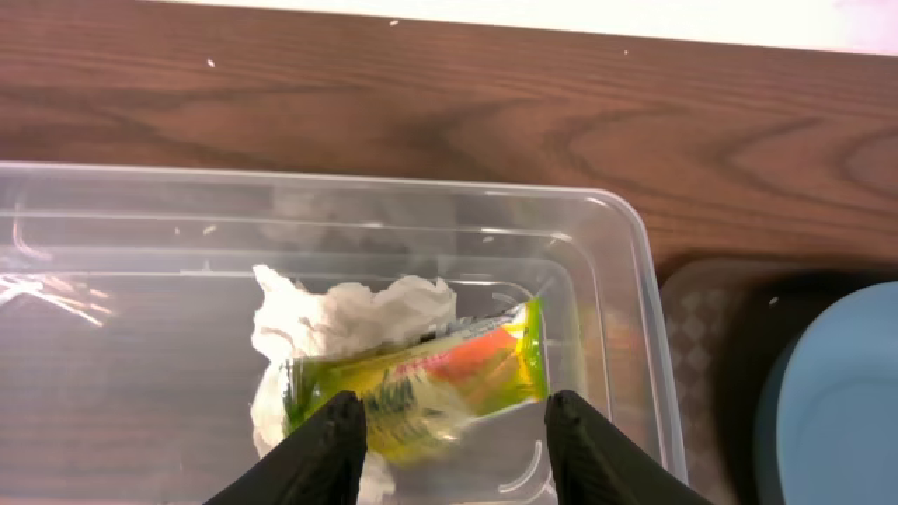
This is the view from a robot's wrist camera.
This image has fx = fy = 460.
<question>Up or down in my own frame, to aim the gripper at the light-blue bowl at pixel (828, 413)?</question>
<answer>Down.</answer>
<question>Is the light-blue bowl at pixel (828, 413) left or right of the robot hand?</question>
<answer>right</answer>
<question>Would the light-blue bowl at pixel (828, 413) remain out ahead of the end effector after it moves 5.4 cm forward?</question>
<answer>Yes.</answer>
